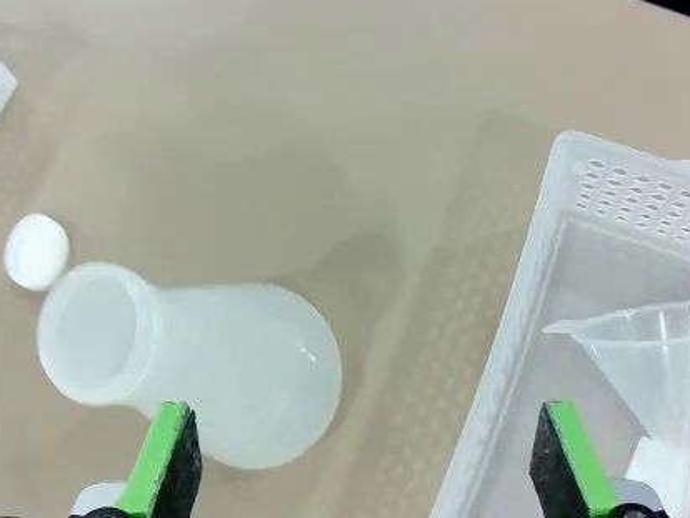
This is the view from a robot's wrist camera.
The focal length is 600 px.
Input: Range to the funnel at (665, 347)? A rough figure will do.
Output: 296 mm.
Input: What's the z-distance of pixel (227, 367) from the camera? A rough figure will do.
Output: 239 mm.
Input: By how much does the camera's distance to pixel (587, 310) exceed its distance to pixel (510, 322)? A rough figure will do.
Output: 65 mm.
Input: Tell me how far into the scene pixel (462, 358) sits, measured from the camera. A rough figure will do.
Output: 324 mm.
